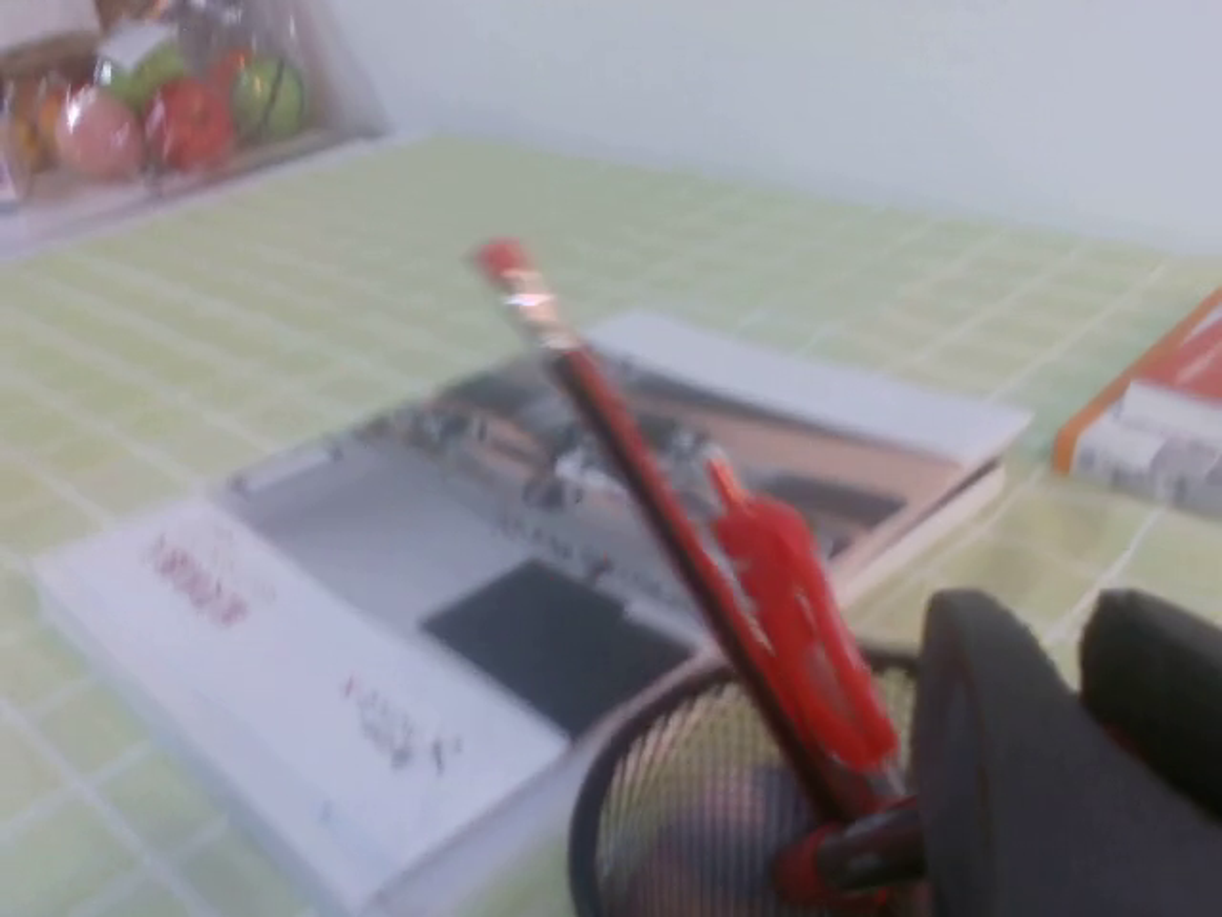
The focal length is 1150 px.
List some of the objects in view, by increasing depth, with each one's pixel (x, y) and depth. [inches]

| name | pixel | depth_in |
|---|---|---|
| black mesh pen holder | [688, 810] | 8.2 |
| white book | [400, 644] | 13.7 |
| pink toy fruit | [98, 136] | 41.6 |
| red toy fruit | [189, 127] | 42.3 |
| green toy fruit | [165, 63] | 42.4 |
| green toy fruit | [266, 94] | 45.4 |

